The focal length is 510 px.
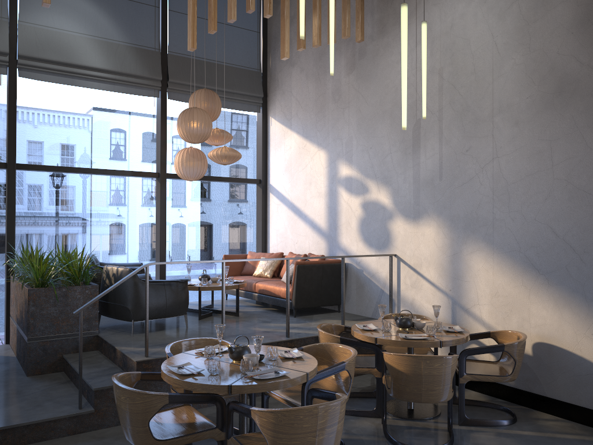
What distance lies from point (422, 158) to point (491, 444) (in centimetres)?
320

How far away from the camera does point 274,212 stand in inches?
347

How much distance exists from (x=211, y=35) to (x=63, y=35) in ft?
7.52

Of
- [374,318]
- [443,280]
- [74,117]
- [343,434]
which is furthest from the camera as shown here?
[74,117]

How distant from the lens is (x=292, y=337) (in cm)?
550

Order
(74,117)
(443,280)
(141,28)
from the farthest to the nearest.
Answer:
(74,117) → (141,28) → (443,280)

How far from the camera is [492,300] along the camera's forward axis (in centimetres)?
526

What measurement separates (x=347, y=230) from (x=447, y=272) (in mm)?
1793

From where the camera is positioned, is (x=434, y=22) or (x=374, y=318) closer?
(x=434, y=22)

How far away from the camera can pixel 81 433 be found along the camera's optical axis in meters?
4.26

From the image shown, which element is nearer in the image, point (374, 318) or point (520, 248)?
point (520, 248)

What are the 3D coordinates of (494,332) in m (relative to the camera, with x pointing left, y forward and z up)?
(-1.90, 4.94, -1.06)

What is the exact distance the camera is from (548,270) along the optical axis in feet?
15.6

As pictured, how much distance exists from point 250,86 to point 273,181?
1.69 metres

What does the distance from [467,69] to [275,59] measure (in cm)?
410

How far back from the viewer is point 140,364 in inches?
179

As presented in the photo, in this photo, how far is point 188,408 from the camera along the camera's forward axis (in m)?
3.62

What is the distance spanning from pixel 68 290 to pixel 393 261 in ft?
12.4

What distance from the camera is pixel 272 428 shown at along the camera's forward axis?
2.72 metres

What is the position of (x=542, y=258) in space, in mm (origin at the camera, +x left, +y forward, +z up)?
(-2308, 4821, -334)

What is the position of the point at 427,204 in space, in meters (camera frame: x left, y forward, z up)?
(-1.52, 5.99, 0.21)

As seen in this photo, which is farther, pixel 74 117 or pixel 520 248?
pixel 74 117

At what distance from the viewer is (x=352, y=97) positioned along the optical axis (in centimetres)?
711
